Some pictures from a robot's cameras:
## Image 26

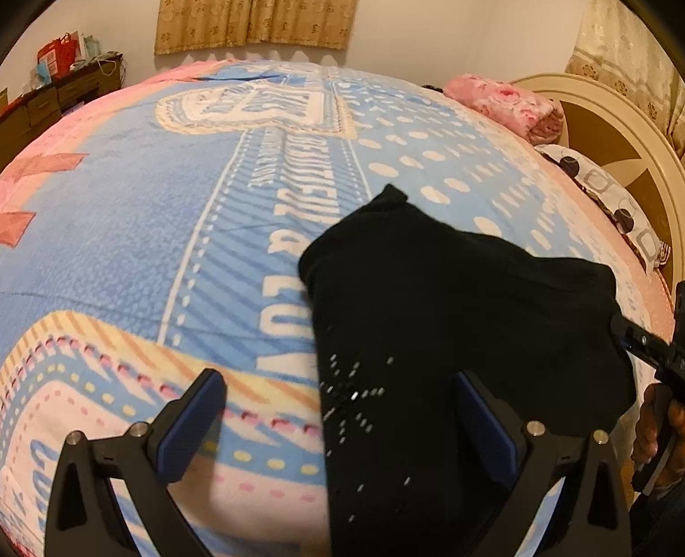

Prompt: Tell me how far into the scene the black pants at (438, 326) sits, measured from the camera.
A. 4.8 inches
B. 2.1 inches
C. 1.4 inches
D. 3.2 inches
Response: A. 4.8 inches

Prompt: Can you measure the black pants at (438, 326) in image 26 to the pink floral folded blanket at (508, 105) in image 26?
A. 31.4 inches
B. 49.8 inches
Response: B. 49.8 inches

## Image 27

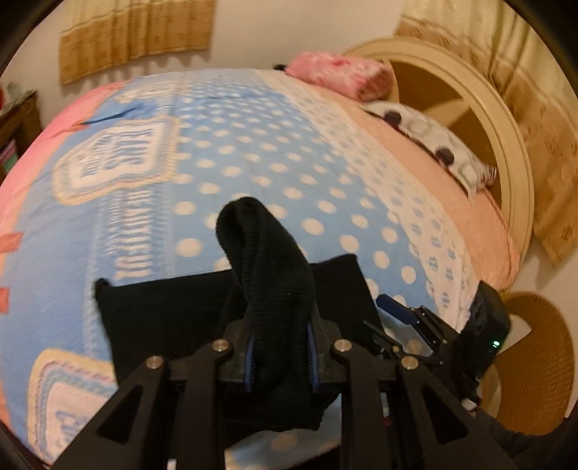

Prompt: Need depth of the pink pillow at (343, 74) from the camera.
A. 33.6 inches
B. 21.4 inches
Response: A. 33.6 inches

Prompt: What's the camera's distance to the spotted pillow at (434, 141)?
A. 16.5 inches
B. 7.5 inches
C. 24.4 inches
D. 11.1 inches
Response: C. 24.4 inches

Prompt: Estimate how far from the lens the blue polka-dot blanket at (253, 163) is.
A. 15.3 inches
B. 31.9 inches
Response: A. 15.3 inches

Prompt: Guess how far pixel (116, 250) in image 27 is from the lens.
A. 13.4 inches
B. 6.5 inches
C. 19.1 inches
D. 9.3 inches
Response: D. 9.3 inches

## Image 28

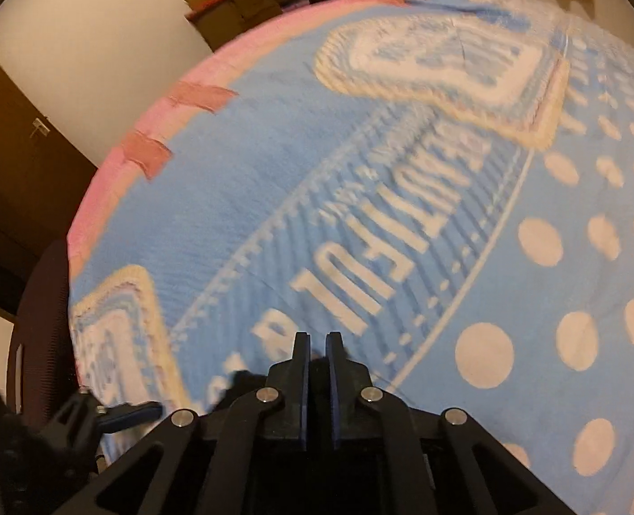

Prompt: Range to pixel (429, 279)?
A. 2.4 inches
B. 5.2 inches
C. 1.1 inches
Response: B. 5.2 inches

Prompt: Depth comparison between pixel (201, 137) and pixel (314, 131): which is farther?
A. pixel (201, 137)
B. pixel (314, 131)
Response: A. pixel (201, 137)

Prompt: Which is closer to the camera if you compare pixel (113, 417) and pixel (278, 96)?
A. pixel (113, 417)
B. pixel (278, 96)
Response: A. pixel (113, 417)

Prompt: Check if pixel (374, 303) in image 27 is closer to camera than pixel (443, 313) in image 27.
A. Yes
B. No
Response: A. Yes

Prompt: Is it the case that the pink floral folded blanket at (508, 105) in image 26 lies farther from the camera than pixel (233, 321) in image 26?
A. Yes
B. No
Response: A. Yes

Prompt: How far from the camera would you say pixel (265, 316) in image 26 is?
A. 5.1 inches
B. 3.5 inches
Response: A. 5.1 inches

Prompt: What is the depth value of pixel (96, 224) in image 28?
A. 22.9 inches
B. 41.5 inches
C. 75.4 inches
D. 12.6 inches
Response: D. 12.6 inches

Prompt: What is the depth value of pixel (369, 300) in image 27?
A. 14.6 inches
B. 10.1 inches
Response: B. 10.1 inches

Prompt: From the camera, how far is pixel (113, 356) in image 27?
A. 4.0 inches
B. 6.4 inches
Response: B. 6.4 inches

